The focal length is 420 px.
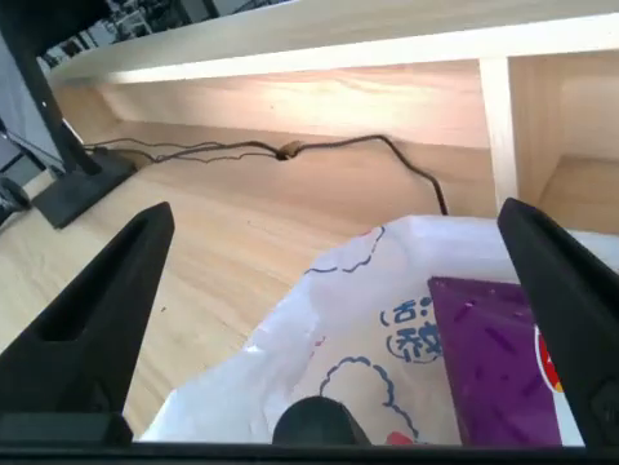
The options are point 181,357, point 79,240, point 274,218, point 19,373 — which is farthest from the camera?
point 79,240

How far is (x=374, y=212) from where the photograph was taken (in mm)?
476

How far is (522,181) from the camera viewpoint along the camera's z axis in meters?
0.32

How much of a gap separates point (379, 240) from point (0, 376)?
178mm

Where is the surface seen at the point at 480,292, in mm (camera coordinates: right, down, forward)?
(84, 30, 210)

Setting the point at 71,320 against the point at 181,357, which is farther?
the point at 181,357

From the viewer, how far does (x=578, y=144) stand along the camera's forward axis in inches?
14.26

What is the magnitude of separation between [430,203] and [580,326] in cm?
37.6

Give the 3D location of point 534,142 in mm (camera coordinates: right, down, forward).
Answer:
(171, -68, 323)

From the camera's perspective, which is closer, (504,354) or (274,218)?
(504,354)

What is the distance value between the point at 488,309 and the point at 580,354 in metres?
0.12

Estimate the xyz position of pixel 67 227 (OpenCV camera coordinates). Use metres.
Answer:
(-0.451, -0.008, 0.777)

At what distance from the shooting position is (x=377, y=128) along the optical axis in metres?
0.53

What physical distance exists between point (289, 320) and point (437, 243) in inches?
3.67

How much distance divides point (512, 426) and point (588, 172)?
28.1 cm

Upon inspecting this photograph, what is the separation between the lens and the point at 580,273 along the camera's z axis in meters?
0.09

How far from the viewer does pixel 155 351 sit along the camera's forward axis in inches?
17.15

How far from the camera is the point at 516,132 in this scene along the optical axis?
293mm

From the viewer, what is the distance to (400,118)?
486 mm

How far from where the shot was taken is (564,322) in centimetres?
9.1

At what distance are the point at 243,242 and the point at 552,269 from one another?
18.01 inches

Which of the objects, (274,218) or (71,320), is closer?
(71,320)

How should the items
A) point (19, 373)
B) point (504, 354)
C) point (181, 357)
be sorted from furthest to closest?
point (181, 357)
point (504, 354)
point (19, 373)
